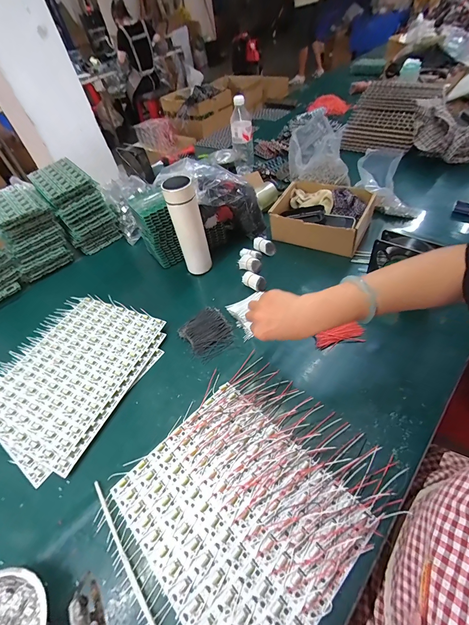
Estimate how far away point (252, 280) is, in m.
0.656
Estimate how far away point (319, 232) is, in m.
0.702
